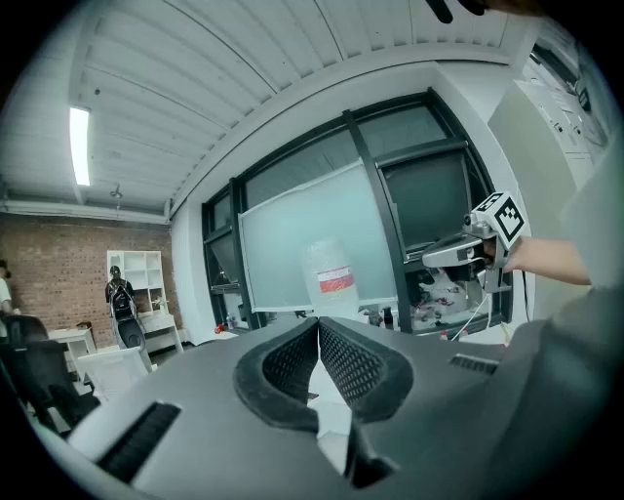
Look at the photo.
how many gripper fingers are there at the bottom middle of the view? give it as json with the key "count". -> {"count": 2}
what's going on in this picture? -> a wide fisheye view from a gripper with dark textured fingers shows a clear plastic container with a red and white label in front of a window, in a room with a brick wall, shelves and another device held up on the right.
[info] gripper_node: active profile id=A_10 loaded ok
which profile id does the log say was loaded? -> A_10
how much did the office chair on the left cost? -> can't tell from a photo
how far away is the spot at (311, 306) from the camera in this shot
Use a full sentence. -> From the lens, the spot at (311, 306) is about 1.41 m away.
